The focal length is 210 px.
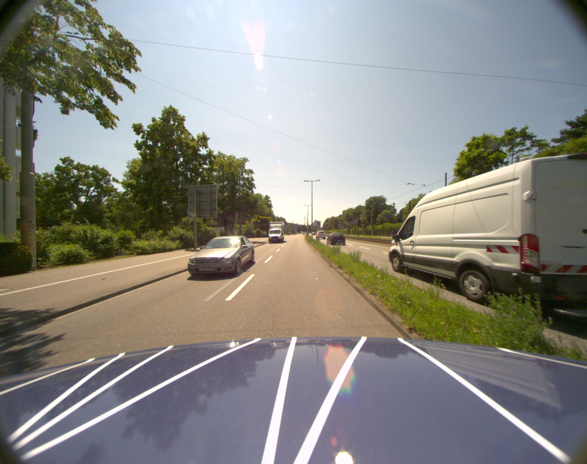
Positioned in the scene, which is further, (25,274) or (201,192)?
(201,192)

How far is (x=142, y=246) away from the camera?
13.3 meters

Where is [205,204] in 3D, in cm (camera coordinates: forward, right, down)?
(1847, -796, -271)

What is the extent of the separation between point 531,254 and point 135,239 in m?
18.2

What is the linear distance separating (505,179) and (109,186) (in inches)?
2016

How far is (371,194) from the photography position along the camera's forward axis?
2871 inches

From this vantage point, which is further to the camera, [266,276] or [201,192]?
[201,192]

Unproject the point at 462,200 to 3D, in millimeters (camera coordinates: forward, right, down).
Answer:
(4586, 3741, -744)

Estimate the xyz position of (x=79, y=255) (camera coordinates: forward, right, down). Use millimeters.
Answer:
(9617, -10027, 993)

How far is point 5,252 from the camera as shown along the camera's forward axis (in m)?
6.86

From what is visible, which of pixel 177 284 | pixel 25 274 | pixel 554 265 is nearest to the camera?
pixel 554 265

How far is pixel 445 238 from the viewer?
507 centimetres

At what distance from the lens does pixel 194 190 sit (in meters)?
18.3

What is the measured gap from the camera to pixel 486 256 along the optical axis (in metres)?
3.94

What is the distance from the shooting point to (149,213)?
28.9 meters

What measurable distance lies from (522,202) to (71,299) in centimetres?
976

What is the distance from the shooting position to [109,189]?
36.9 meters

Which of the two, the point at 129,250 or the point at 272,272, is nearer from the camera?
the point at 272,272

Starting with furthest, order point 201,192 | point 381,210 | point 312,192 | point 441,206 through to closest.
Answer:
point 381,210
point 312,192
point 201,192
point 441,206

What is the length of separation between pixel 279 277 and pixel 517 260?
19.9 feet

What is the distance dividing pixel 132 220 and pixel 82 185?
56.1 ft

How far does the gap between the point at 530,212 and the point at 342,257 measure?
7.14 metres

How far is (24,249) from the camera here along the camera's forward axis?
756cm
